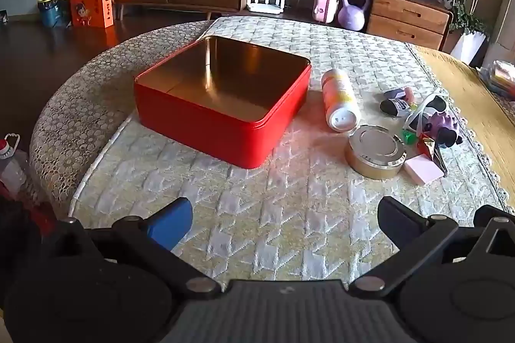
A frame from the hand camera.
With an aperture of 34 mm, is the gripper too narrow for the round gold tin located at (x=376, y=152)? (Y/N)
Y.

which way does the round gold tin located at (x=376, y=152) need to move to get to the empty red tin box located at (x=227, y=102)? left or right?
left

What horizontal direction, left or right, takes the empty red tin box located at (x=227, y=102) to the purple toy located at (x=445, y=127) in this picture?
right

